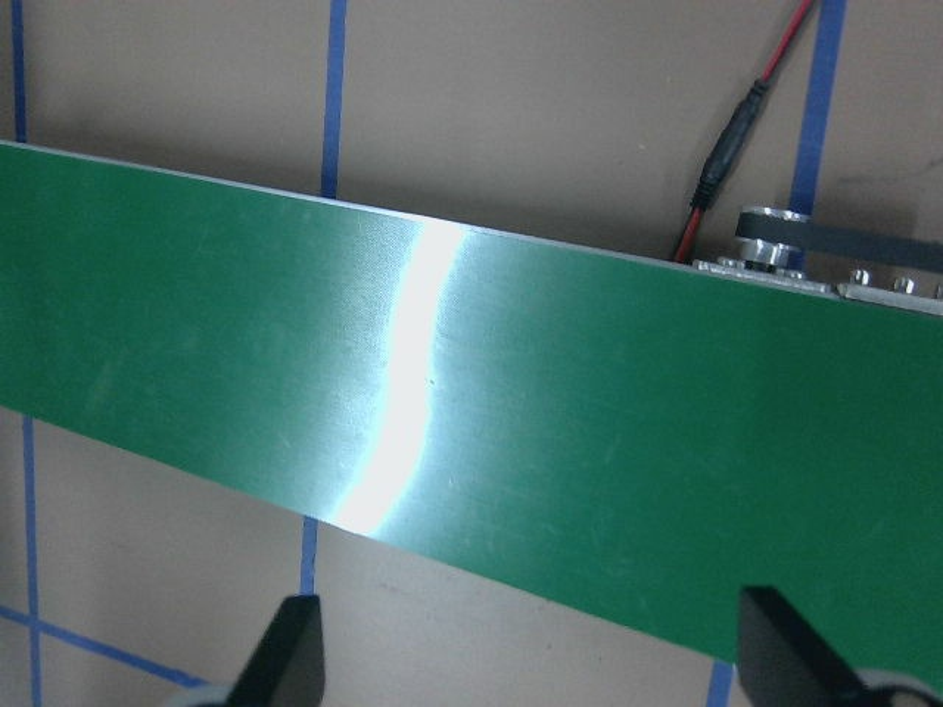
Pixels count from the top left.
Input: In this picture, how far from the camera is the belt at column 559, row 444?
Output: 28.2 centimetres.
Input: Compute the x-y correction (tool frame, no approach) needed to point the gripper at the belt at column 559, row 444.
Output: 2.2 centimetres to the right; 1.0 centimetres up.
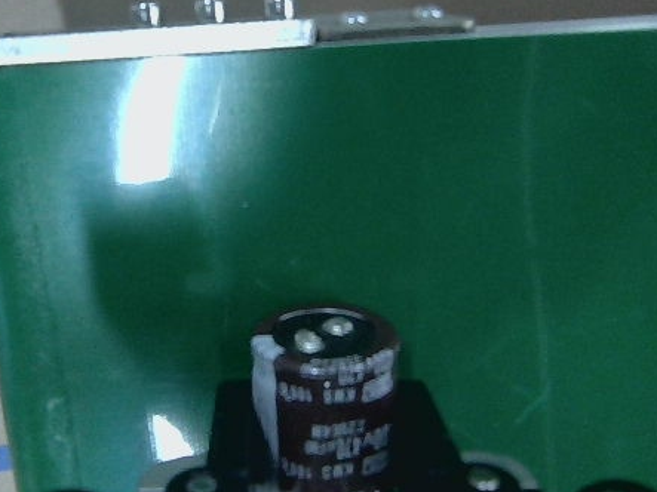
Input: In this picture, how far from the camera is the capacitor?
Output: 13.2 centimetres.
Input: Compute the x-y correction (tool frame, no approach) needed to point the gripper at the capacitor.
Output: 0.0 centimetres to the right; 1.6 centimetres up.
